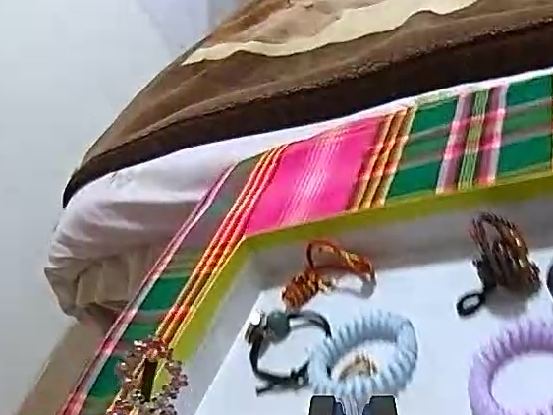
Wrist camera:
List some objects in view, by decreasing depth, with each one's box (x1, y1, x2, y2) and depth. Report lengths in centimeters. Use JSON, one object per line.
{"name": "orange cord bracelet", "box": [282, 239, 375, 311], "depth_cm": 35.3}
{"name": "black cord bracelet", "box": [245, 310, 332, 394], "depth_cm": 33.6}
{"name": "light blue coil bracelet", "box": [308, 311, 418, 404], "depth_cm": 28.5}

